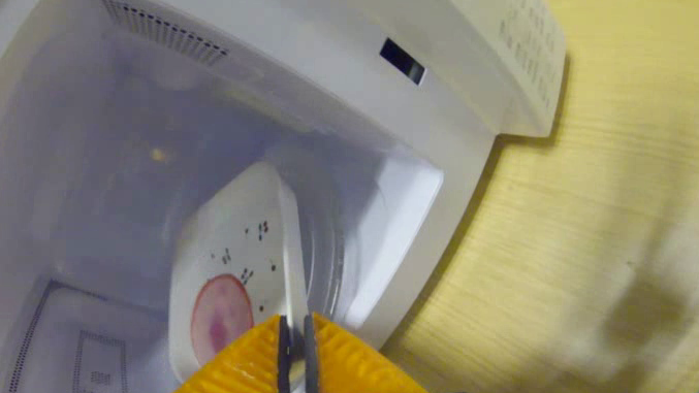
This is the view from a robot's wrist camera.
[request] Checking: how far is pixel 276,254 from my camera right now? Answer in a sentence.
[reply] The range from the camera to pixel 276,254 is 154 mm.
[request] What's the depth to pixel 505,336? Answer in a sentence.
[reply] The distance from the camera to pixel 505,336 is 135 mm.
[request] Is pixel 287,199 nearer to the camera than pixel 368,126, or the other way round? Answer in a sentence.
[reply] Comparing pixel 368,126 with pixel 287,199, the nearer to the camera is pixel 368,126.
[request] Estimate the camera's range to pixel 517,124. Answer in a sentence.
[reply] From the viewpoint of this photo, pixel 517,124 is 149 mm away.
[request] How far does pixel 536,98 lie from the point of view of this shot? Answer in a sentence.
[reply] The distance from the camera to pixel 536,98 is 127 mm.
[request] Distance of pixel 533,121 from the lens? Answer in a sentence.
[reply] The distance between the lens and pixel 533,121 is 139 mm.
